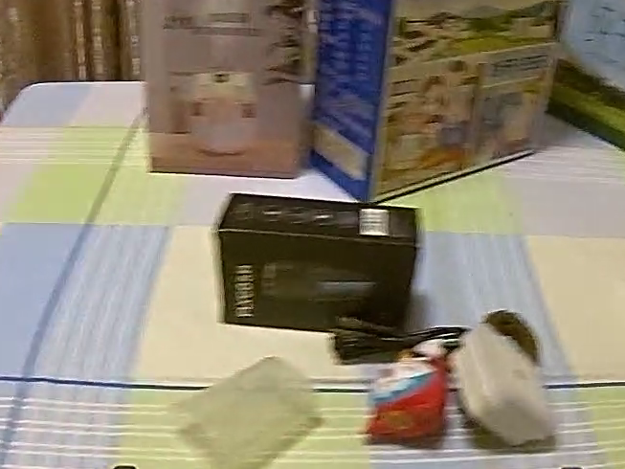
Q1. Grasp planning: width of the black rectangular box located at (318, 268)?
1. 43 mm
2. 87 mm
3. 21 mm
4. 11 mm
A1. 2.

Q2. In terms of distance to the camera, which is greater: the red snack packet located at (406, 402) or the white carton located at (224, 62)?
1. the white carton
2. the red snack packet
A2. 1.

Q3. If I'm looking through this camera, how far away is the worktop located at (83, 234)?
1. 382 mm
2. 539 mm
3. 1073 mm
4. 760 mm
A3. 2.

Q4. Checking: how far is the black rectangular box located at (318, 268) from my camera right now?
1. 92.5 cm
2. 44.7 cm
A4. 2.

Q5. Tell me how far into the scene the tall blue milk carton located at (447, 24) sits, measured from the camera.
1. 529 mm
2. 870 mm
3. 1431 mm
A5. 1.

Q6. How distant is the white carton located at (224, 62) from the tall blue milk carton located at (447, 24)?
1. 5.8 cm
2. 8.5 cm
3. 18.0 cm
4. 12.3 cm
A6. 3.

